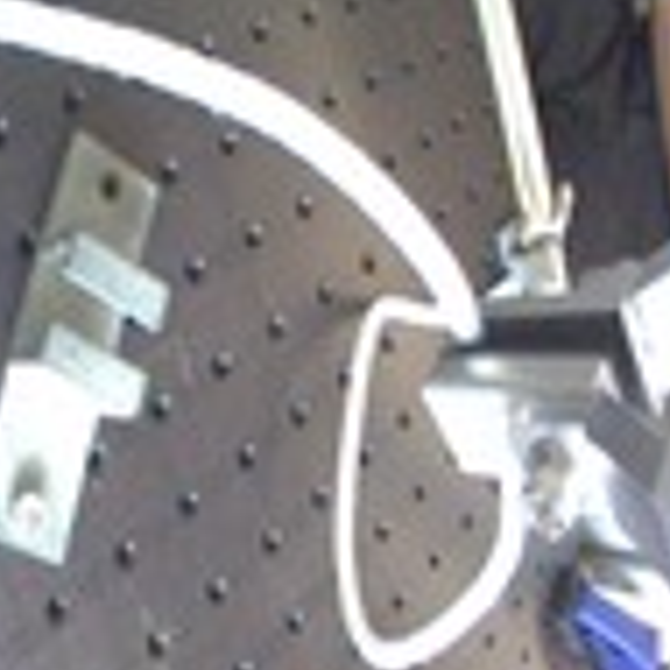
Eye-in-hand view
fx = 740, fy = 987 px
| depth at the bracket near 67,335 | 17.4 cm |
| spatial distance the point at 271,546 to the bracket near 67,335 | 10.8 cm |
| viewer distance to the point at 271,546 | 25.6 cm |
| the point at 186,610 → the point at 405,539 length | 10.4 cm |
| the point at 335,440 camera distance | 27.2 cm |
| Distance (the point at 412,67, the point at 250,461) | 15.0 cm |
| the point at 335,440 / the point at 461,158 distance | 12.2 cm |
